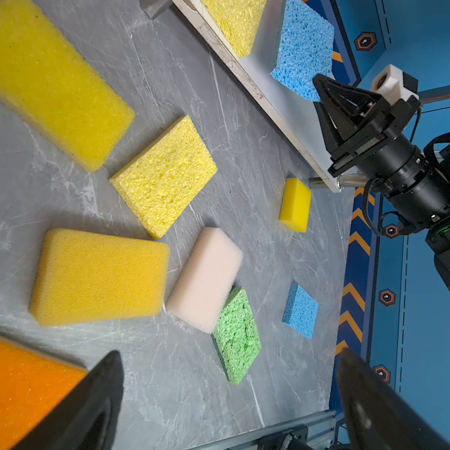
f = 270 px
To crop the blue sponge located at [306, 45] out of this picture while leaving the smooth pale sponge located at [205, 280] in, which edge, right or left, should the crop come from? Format: JSON
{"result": "right"}
Which of the smooth pale sponge located at [205, 280] or the blue sponge located at [306, 45] would a right-to-left scan of the image pass over second? Format: JSON
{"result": "the smooth pale sponge"}
If the robot must leave behind whichever item appears nearer the bottom of the photo, which of the blue sponge located at [306, 45] or the smooth pale sponge located at [205, 280] does it take? Format: JSON
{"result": "the blue sponge"}
